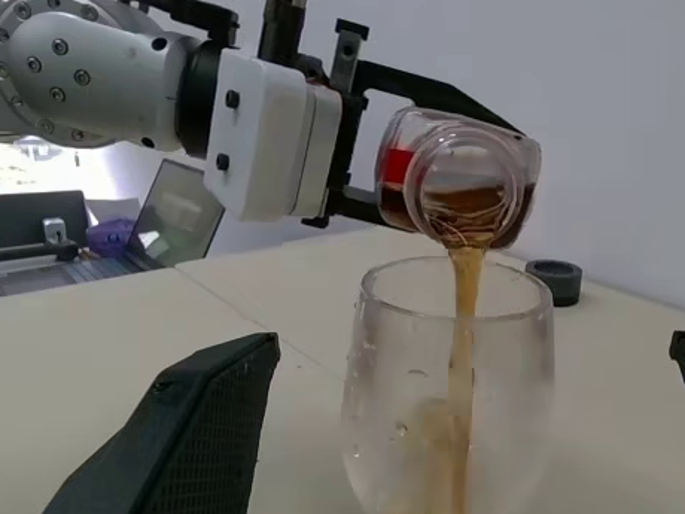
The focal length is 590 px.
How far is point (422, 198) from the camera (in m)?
0.182
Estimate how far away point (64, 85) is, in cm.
21.2
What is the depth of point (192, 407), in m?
0.070
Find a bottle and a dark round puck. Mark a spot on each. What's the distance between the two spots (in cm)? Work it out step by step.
Bottle: pixel (456, 176), depth ≈ 18.0 cm
Dark round puck: pixel (562, 277), depth ≈ 58.2 cm
Difference across the image ≈ 13.3 cm
Depth difference = 58.2 − 18.0 = 40.2 cm
Total distance = √(difference across the image² + depth difference²) = √(13.3² + 40.2²) = 42.3 cm
